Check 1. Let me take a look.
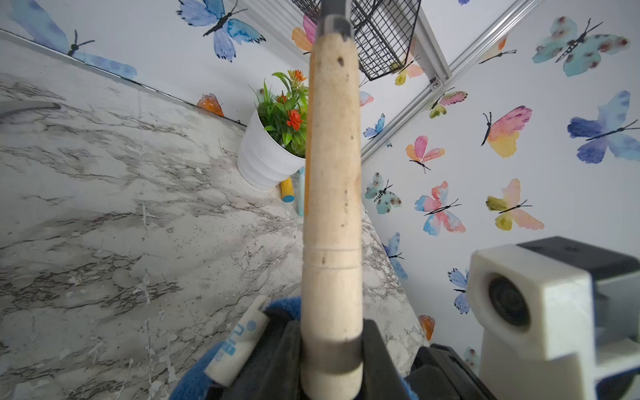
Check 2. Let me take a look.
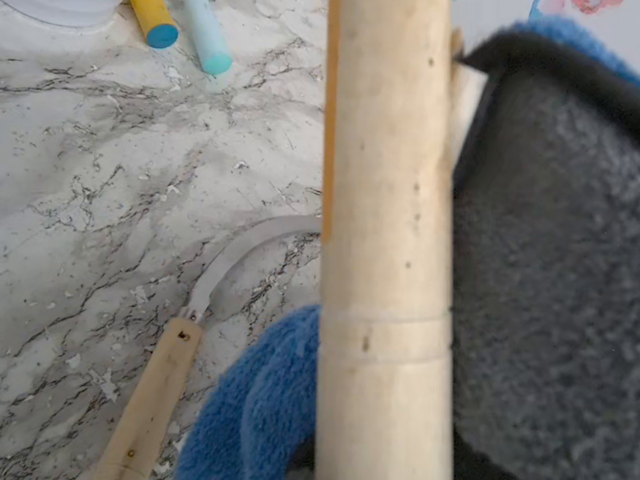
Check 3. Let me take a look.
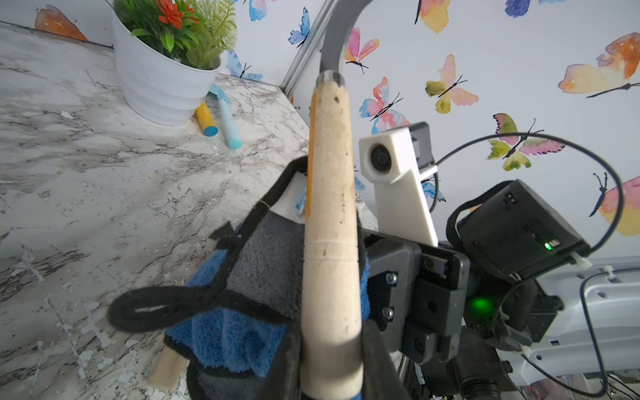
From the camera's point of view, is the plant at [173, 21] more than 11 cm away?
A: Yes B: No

A

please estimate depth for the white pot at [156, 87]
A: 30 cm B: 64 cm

A

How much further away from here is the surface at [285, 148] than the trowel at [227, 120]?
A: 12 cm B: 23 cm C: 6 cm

A

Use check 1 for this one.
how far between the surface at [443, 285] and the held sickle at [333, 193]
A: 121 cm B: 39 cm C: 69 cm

C

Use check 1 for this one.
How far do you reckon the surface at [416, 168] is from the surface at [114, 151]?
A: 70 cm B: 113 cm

A

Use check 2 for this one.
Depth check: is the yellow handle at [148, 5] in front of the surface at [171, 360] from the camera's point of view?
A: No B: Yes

A

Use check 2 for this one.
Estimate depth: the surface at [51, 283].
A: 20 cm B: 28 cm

B

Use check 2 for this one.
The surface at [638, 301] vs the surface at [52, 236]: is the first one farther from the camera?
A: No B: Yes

A

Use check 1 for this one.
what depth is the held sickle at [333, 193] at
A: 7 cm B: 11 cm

A

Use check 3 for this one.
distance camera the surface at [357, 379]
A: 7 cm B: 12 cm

A

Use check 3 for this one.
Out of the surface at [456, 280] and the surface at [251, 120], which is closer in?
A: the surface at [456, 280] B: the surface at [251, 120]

A

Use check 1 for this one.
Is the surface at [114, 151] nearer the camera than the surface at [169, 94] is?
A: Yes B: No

A

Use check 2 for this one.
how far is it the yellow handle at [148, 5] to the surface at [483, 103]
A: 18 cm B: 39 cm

B

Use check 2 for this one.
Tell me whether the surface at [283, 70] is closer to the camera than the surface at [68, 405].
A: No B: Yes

A

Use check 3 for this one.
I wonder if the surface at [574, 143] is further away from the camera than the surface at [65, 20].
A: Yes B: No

A

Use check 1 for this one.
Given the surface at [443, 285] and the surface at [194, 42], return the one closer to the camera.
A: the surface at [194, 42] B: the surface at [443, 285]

A

